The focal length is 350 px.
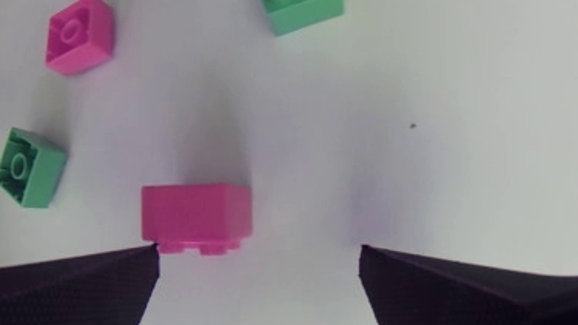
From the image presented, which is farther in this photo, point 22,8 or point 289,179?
point 22,8

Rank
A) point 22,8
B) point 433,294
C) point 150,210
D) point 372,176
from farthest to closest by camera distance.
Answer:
point 22,8, point 372,176, point 150,210, point 433,294

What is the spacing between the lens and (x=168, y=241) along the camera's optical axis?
10.6 centimetres

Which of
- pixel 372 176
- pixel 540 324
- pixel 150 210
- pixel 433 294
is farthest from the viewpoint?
pixel 372 176

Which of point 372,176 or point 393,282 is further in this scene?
point 372,176

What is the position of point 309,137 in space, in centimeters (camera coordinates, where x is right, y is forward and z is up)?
(0.8, 13.6, 1.0)

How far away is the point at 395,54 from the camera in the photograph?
0.442ft

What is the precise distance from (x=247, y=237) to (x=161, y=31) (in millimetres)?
106

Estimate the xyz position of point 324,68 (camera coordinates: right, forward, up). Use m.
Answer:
(0.015, 0.139, 0.038)

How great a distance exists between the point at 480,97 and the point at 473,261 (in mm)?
65

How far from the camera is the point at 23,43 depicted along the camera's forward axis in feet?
0.574

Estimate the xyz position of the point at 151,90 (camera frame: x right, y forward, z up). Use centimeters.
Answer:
(-6.3, 15.1, 3.4)

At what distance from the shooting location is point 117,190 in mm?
147

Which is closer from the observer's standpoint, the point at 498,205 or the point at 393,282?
the point at 393,282

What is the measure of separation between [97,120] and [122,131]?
0.018m

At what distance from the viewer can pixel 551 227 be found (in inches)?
4.54

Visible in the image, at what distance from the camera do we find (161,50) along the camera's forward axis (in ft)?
0.501

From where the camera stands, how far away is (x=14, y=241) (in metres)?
0.156

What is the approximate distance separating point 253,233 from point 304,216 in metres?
0.021

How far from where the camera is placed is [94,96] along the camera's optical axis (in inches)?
6.15

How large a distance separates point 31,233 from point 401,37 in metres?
0.211

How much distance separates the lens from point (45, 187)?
14.3cm
